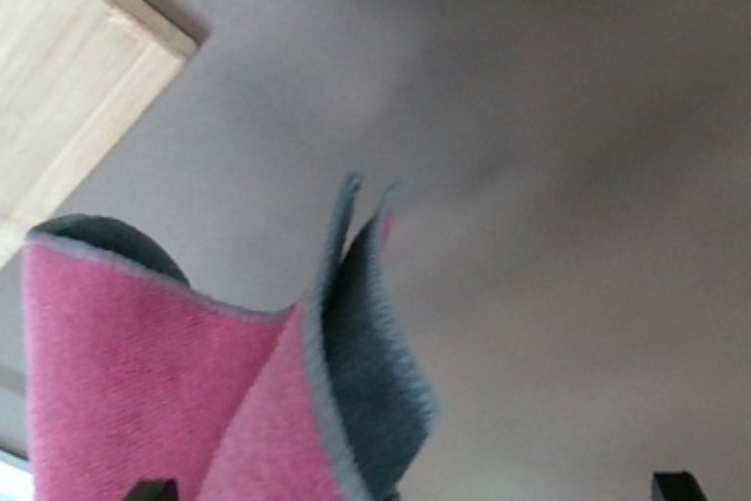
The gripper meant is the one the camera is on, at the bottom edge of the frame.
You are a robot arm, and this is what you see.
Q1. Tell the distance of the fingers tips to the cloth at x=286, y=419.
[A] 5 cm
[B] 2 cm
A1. [A] 5 cm

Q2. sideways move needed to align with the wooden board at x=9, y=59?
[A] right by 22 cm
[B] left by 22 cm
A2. [B] left by 22 cm

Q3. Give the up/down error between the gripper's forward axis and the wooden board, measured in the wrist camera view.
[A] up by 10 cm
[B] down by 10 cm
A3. [A] up by 10 cm

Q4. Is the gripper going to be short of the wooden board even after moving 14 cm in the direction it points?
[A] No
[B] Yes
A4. [B] Yes

